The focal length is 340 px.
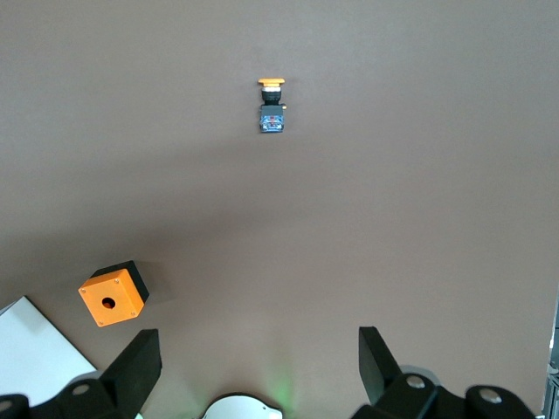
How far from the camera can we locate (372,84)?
519mm

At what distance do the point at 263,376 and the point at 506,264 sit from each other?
521mm

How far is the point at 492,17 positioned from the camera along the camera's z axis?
0.497m

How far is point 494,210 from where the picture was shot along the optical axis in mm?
595

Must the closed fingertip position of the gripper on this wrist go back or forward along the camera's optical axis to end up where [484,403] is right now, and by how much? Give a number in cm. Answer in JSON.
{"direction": "back", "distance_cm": 7.2}

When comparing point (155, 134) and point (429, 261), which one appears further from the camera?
point (429, 261)

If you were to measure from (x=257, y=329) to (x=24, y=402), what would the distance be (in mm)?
581

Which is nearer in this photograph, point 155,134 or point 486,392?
point 486,392

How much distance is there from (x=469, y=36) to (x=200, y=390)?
800 millimetres

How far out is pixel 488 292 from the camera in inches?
25.57

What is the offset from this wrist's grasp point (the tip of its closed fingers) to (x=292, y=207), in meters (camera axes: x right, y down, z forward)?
(0.029, -0.066, 0.412)

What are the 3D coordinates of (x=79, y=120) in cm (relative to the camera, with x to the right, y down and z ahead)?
(-31.2, -13.9, 51.6)

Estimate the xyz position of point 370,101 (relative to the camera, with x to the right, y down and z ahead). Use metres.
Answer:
(0.140, -0.171, 0.527)

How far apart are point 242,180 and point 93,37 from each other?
0.297 meters

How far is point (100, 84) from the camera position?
501 mm

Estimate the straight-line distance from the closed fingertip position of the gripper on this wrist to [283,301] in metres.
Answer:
0.483

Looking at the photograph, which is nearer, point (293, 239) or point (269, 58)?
point (269, 58)

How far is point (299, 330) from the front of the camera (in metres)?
0.656

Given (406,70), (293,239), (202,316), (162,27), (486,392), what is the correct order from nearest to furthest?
(486,392), (162,27), (406,70), (293,239), (202,316)

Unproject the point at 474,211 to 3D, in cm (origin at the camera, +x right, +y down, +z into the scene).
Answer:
(34.2, 0.1, 59.4)

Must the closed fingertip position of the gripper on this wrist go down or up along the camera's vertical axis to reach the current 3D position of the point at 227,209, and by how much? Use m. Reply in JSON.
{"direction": "up", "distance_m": 0.063}

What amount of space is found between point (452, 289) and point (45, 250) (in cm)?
74.1

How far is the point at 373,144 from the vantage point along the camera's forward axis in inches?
21.61

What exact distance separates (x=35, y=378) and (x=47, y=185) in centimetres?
31.3

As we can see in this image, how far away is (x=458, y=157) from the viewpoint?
1.844 feet

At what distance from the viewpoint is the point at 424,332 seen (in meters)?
0.672

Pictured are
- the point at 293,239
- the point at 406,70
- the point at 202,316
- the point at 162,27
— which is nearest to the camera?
the point at 162,27
